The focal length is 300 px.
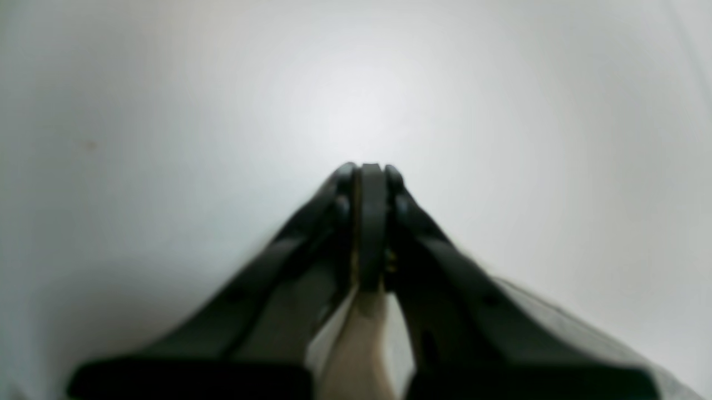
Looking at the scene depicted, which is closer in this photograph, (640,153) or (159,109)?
(159,109)

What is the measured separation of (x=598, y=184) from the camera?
14.7 cm

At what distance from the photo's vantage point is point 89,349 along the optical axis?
0.101 m

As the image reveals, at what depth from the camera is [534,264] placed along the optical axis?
0.450 feet

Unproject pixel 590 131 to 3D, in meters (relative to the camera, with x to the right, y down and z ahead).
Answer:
(0.113, -0.035, 0.148)

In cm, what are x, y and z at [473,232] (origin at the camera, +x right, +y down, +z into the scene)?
(4.9, 1.3, 13.2)

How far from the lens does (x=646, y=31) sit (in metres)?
0.159

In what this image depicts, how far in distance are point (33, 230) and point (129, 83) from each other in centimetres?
6.0

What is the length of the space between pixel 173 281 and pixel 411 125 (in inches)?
4.32

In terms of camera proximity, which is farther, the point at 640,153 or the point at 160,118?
the point at 640,153

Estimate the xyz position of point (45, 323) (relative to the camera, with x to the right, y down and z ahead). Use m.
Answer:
(-0.105, 0.040, 0.098)

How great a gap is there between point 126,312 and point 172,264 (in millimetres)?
22

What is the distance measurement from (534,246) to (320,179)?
0.333 ft

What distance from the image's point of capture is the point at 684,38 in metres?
0.165

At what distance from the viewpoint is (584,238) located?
0.144 metres

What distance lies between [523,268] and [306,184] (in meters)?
0.103

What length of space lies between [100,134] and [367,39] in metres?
0.108

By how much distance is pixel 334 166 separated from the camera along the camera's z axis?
123 mm

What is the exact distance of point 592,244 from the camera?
0.144 metres

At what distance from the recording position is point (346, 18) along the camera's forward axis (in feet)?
0.419
